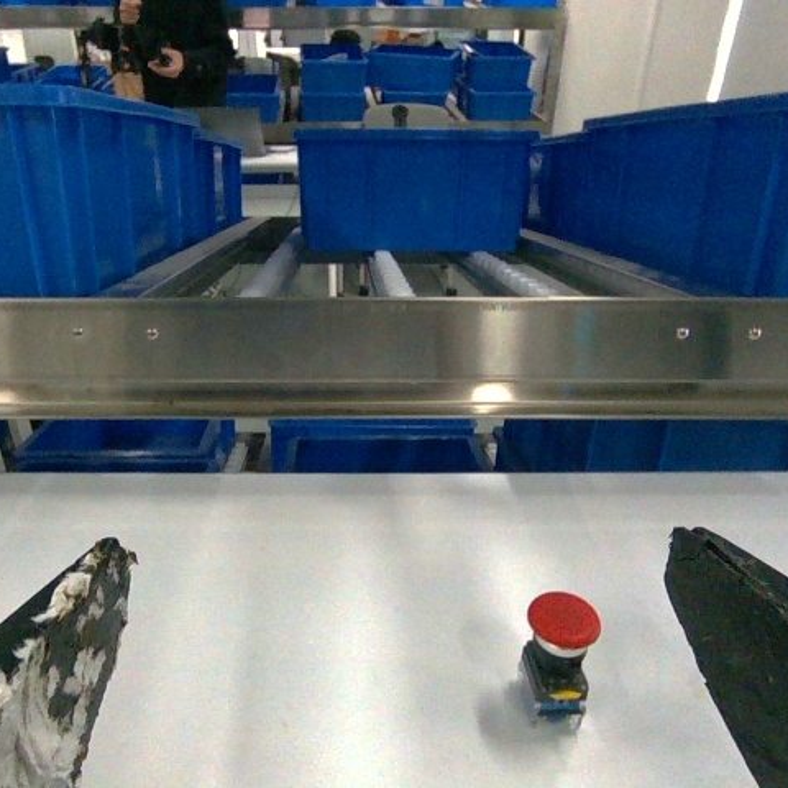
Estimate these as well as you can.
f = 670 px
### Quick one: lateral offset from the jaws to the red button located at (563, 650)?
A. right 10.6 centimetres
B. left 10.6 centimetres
A

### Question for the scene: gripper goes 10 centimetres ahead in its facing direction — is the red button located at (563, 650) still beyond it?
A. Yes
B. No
A

